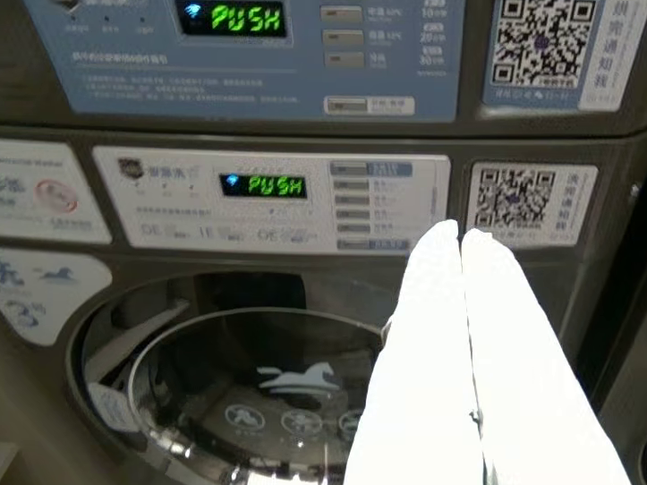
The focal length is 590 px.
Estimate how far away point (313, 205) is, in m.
0.483
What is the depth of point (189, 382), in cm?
72.9
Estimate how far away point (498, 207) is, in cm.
49.3
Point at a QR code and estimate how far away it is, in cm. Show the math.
Location: (546, 21)
Opposite edges: (494, 38), (587, 44)
Size in pixels = √((587 - 494)² + (44 - 38)²) = 93 px
Physical size ≈ 6.2 cm
Depth = focal length · physical size / size in pixels = 590 · 6.2 / 93 = 39.3 cm
